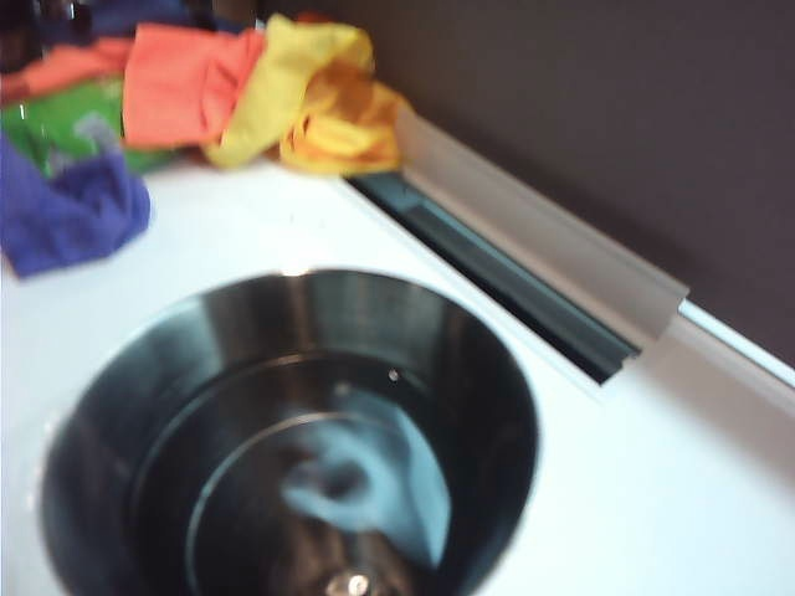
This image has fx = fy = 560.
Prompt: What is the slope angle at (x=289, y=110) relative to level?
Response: 80°.

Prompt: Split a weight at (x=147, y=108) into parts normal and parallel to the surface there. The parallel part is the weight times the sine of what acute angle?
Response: 34°.

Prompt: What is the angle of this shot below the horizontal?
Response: 42°.

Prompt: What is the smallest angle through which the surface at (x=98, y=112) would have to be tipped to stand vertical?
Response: 72°.

